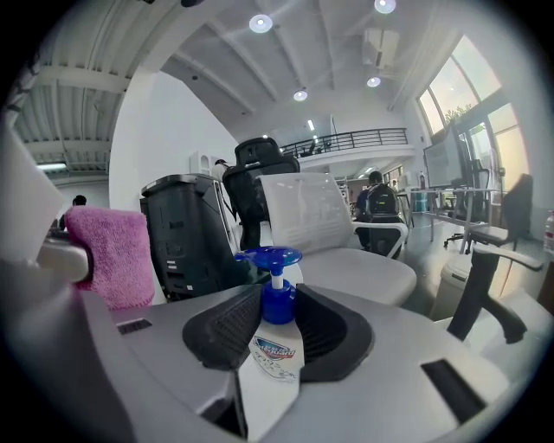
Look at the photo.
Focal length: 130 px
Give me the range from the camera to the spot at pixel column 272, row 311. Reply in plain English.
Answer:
Measured from the camera, the spot at pixel column 272, row 311 is 9.2 centimeters away.
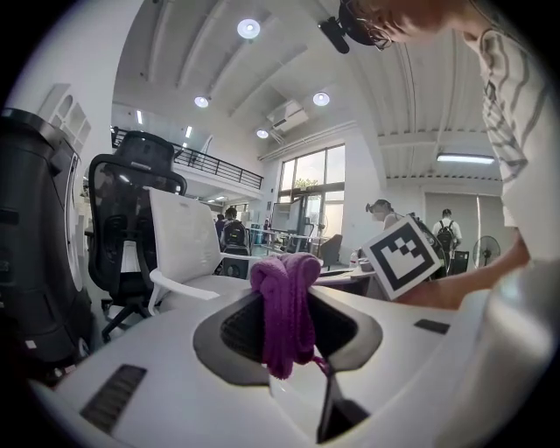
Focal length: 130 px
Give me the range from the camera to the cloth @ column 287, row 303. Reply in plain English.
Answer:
Measured from the camera, the cloth @ column 287, row 303 is 7.7 centimeters away.
